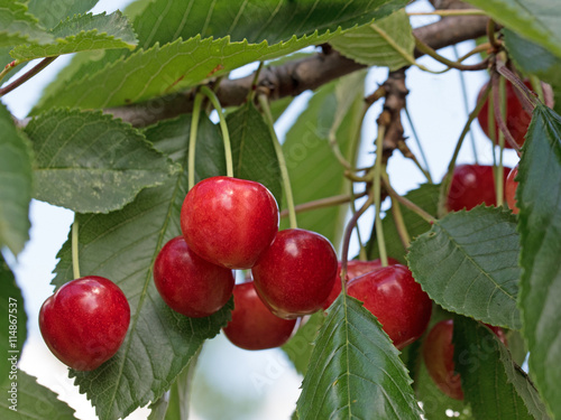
sensor-to-ripe red cherry at <229, 221> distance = 21cm
estimated depth of the cherry stem at <379, 194> = 25cm
point <537, 15> distance from viewpoint = 17cm
